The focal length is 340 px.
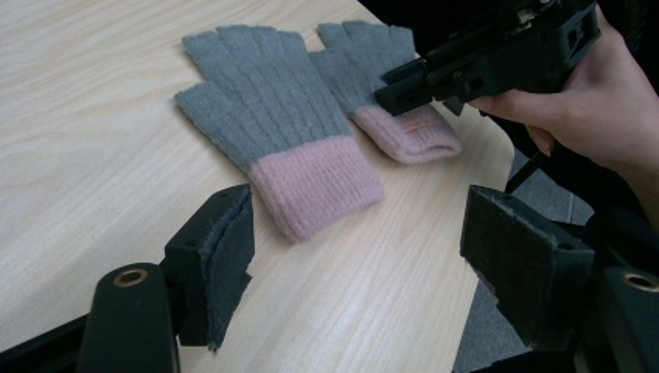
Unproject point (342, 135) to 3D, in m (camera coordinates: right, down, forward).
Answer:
(0.009, -0.035, 0.231)

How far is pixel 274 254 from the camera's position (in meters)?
0.19

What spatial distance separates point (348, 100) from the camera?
252mm

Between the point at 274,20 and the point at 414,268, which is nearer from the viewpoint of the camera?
the point at 414,268

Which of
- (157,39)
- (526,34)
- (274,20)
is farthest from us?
(274,20)

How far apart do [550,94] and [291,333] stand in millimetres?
223

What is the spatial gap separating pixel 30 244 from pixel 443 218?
0.796 feet

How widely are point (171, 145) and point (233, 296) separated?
13.4cm

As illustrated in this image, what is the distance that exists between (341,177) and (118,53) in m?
0.15

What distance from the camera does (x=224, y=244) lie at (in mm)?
78

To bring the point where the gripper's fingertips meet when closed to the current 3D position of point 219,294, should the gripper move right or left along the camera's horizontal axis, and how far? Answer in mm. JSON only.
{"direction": "left", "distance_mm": 34}

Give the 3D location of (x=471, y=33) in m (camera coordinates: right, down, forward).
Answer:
(0.103, -0.111, 0.243)

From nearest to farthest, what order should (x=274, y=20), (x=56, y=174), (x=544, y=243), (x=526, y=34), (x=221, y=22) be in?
(x=544, y=243) < (x=56, y=174) < (x=526, y=34) < (x=221, y=22) < (x=274, y=20)

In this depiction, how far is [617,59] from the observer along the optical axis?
206 millimetres

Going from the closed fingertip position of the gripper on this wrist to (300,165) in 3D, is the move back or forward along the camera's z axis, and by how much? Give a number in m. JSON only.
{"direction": "forward", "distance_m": 0.087}

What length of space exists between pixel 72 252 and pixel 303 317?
113 mm

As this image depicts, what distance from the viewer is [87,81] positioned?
0.19 m

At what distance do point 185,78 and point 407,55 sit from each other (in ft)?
0.68

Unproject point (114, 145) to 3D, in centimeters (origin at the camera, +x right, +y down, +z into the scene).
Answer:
(-11.4, -2.2, 17.7)

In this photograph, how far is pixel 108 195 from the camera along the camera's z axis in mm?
166

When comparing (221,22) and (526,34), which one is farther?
(221,22)

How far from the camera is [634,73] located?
0.21 m

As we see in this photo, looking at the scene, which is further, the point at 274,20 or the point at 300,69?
the point at 274,20

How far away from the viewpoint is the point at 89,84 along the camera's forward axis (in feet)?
0.61

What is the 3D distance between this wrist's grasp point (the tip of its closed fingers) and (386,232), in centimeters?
11.9

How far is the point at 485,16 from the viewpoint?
245mm

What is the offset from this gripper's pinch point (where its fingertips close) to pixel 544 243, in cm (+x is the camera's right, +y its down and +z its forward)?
(3.5, 0.4, -4.4)
